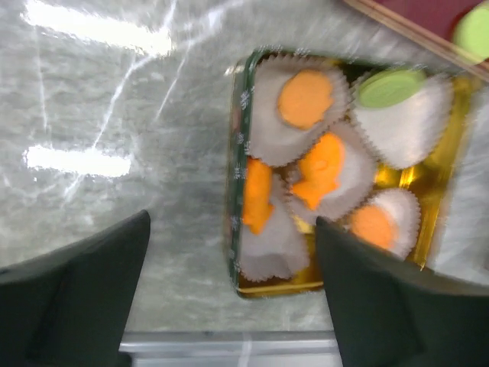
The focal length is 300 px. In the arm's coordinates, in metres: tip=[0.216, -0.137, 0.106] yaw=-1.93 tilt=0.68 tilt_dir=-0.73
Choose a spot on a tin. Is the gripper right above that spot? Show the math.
Tin: pixel (235, 192)
Where the gripper would land: (203, 178)
Gap right in the image ≈ 0.014 m
Gap up in the image ≈ 0.001 m
Image right, in the arm's axes = (cos(yaw), sin(yaw)) = (cos(-1.93), sin(-1.93)) = (-0.352, -0.936)
Image up, in the arm's axes = (-sin(yaw), cos(yaw)) = (0.936, -0.352)
Move = gap right × image right + gap up × image up = 0.014 × (-0.352, -0.936) + 0.001 × (0.936, -0.352) = (-0.004, -0.013) m
Goal = tip + move = (0.216, -0.137) + (-0.004, -0.013) = (0.212, -0.150) m
Length of the move = √((-0.004)² + (-0.013)²) = 0.014 m
Lined up (within 0.02 m)? 0.014 < 0.02, so yes
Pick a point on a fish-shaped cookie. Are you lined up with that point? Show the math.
Fish-shaped cookie: pixel (321, 171)
Where the gripper would land: (203, 178)
Gap right in the image ≈ 0.088 m
Gap up in the image ≈ 0.006 m
Image right, in the arm's axes = (cos(yaw), sin(yaw)) = (cos(-1.93), sin(-1.93)) = (-0.352, -0.936)
Image up, in the arm's axes = (-sin(yaw), cos(yaw)) = (0.936, -0.352)
Move = gap right × image right + gap up × image up = 0.088 × (-0.352, -0.936) + 0.006 × (0.936, -0.352) = (-0.025, -0.084) m
Goal = tip + move = (0.216, -0.137) + (-0.025, -0.084) = (0.191, -0.221) m
Length of the move = √((-0.025)² + (-0.084)²) = 0.088 m
Lined up (within 0.02 m)? 0.088 ≥ 0.02, so no
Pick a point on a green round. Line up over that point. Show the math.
Green round: pixel (390, 86)
Where the gripper would land: (203, 178)
Gap right in the image ≈ 0.128 m
Gap up in the image ≈ 0.071 m
Image right, in the arm's axes = (cos(yaw), sin(yaw)) = (cos(-1.93), sin(-1.93)) = (-0.352, -0.936)
Image up, in the arm's axes = (-sin(yaw), cos(yaw)) = (0.936, -0.352)
Move = gap right × image right + gap up × image up = 0.128 × (-0.352, -0.936) + 0.071 × (0.936, -0.352) = (0.021, -0.145) m
Goal = tip + move = (0.216, -0.137) + (0.021, -0.145) = (0.237, -0.282) m
Length of the move = √(0.021² + (-0.145)²) = 0.147 m
Lined up before moving (within 0.02 m)? 0.147 ≥ 0.02, so no
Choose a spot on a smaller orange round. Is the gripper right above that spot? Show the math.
Smaller orange round: pixel (374, 225)
Where the gripper would land: (203, 178)
Gap right in the image ≈ 0.141 m
Gap up in the image ≈ -0.042 m
Image right, in the arm's axes = (cos(yaw), sin(yaw)) = (cos(-1.93), sin(-1.93)) = (-0.352, -0.936)
Image up, in the arm's axes = (-sin(yaw), cos(yaw)) = (0.936, -0.352)
Move = gap right × image right + gap up × image up = 0.141 × (-0.352, -0.936) + (-0.042) × (0.936, -0.352) = (-0.089, -0.117) m
Goal = tip + move = (0.216, -0.137) + (-0.089, -0.117) = (0.127, -0.254) m
Length of the move = √((-0.089)² + (-0.117)²) = 0.147 m
Lined up (within 0.02 m)? 0.147 ≥ 0.02, so no
